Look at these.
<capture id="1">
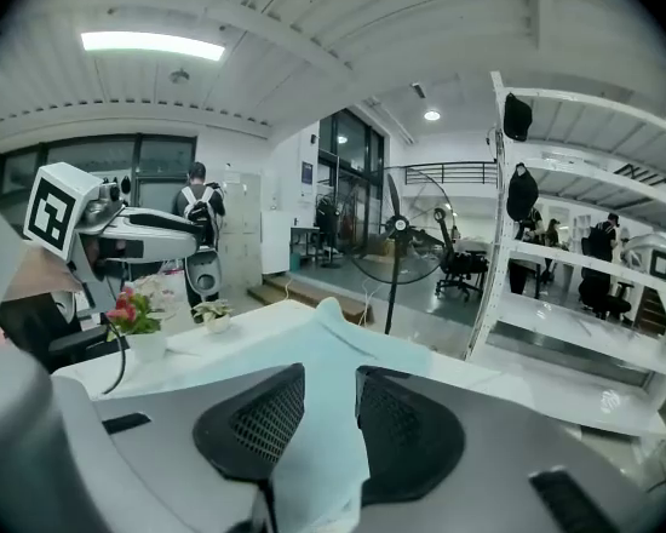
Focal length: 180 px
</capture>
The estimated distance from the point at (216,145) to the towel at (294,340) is 329cm.
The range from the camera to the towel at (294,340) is 39cm.
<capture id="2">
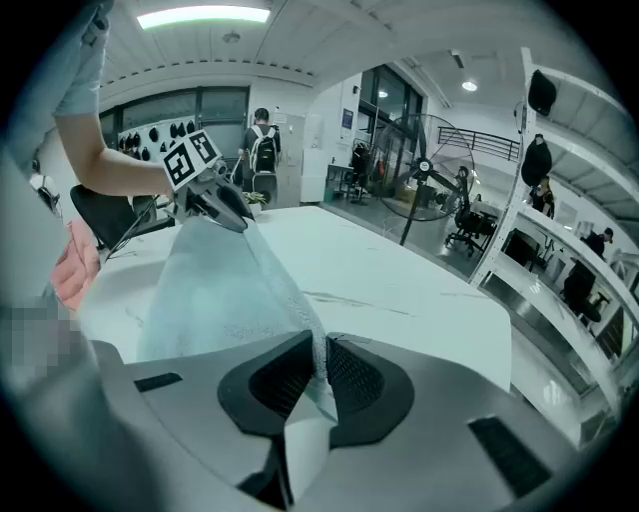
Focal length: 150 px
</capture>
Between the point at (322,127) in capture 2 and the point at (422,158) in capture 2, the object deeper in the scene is the point at (322,127) in capture 2.
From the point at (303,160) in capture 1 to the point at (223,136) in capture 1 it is 159cm.
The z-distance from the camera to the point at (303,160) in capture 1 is 345cm.
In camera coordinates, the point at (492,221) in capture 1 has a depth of 472cm.
